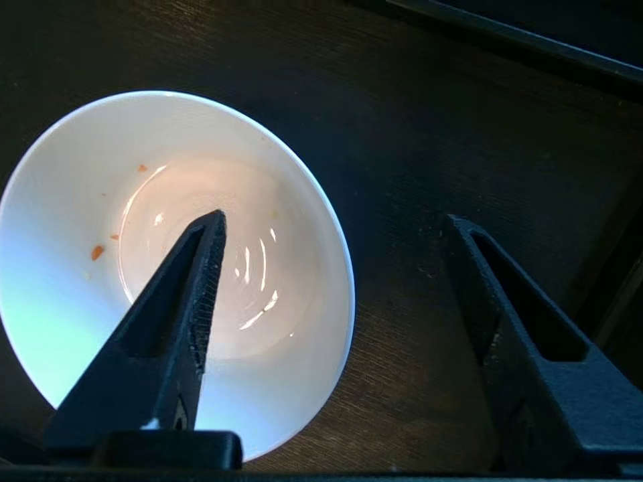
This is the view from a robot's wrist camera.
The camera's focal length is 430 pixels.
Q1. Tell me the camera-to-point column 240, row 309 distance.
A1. 18.4 cm

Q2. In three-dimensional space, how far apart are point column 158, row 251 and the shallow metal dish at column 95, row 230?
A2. No shallow metal dish in view, so I can't say.

